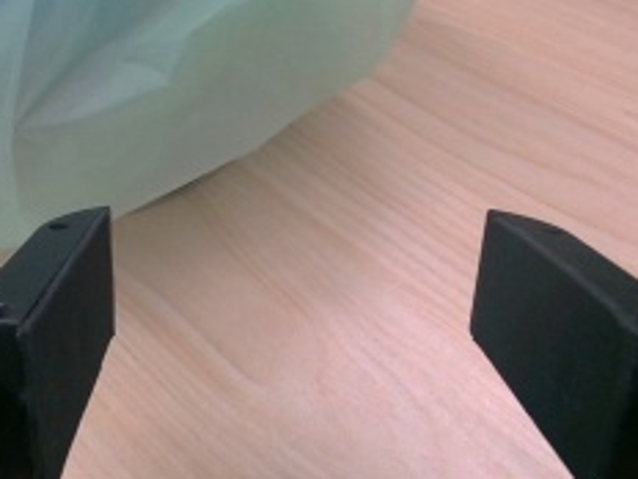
How far into the scene is the spot at pixel [53, 282], counting from the camera (centimeters)? No need to be exact. Just the number.
Answer:
7
Need the farther of the spot at pixel [323, 78] and the spot at pixel [133, 180] from the camera.
Answer:
spot at pixel [323, 78]
Estimate how far the spot at pixel [53, 282] lies from the spot at pixel [323, 78] in the physical scene. (in centimeters) No need to be exact. Just the number.
Answer:
14
Is distance camera to the spot at pixel [474, 64] smaller than 50 cm?
Answer:
Yes
Looking at this photo, is the spot at pixel [551, 67] or the spot at pixel [122, 97] farther from where the picture was taken?
Answer:
spot at pixel [551, 67]
